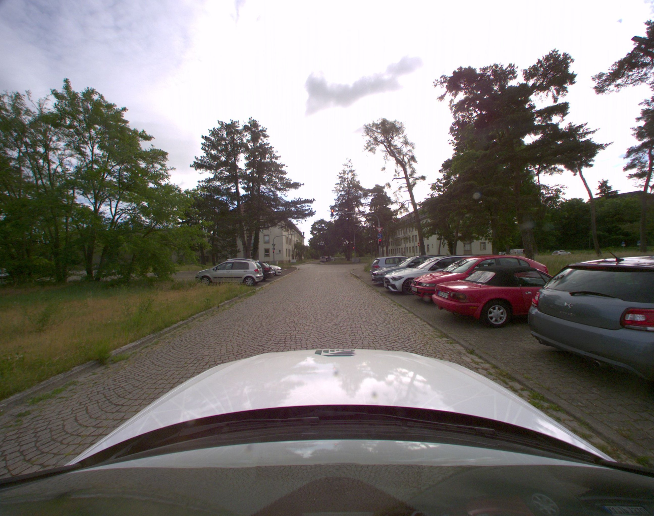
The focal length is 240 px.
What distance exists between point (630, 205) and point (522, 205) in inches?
3729

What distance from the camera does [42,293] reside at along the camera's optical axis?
9.68 m

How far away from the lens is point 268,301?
880 cm

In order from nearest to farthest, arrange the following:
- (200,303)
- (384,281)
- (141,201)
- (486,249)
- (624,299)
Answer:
1. (624,299)
2. (200,303)
3. (384,281)
4. (141,201)
5. (486,249)

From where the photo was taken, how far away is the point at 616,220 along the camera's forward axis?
7379 cm

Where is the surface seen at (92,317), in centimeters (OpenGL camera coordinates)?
(-674, -171, -691)

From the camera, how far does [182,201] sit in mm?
11678

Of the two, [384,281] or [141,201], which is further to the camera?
[141,201]

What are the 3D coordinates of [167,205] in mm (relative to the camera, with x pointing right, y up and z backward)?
(-7918, 2433, -11829)

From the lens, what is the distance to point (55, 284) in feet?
37.7

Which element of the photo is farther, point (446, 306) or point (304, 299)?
point (304, 299)

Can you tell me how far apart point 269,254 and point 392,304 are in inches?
2395

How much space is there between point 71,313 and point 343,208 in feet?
168

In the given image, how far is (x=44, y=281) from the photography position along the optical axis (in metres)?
11.3

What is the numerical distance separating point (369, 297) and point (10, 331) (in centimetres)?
935

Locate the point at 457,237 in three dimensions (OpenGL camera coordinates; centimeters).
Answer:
(800, 117, -1559)

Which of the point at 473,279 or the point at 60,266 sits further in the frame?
the point at 60,266

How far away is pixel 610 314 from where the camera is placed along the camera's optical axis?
274cm

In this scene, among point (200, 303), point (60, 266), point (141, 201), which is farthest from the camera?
point (60, 266)

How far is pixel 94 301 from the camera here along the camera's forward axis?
8.85 meters

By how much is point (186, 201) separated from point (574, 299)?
13.6m

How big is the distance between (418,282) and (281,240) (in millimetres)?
57245

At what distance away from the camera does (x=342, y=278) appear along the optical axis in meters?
17.5
